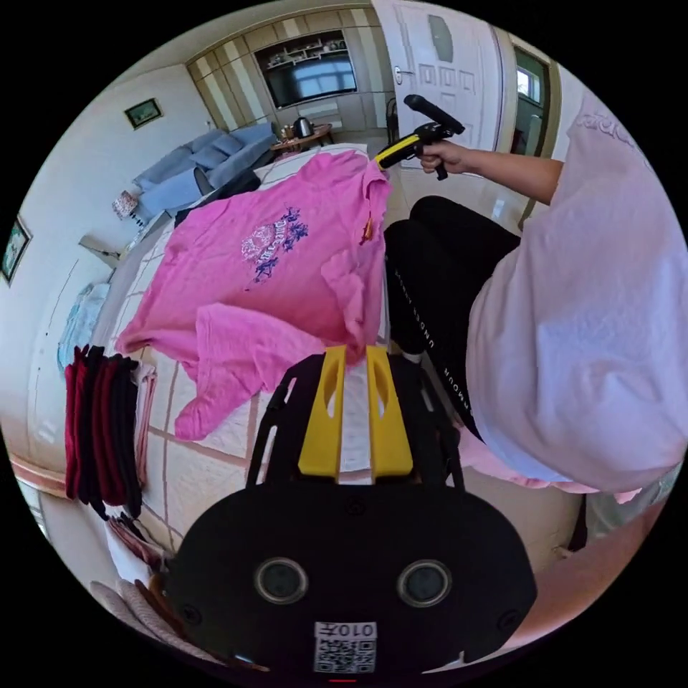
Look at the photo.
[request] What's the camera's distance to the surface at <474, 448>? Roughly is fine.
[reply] Approximately 13 inches.
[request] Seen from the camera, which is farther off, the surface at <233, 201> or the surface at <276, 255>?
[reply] I'd go with the surface at <233, 201>.
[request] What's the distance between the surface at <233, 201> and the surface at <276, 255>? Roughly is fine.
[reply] It's about 15 inches.
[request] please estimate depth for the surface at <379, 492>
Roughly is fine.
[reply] About 2 inches from the camera.
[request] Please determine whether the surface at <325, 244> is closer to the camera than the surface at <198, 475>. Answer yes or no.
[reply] no
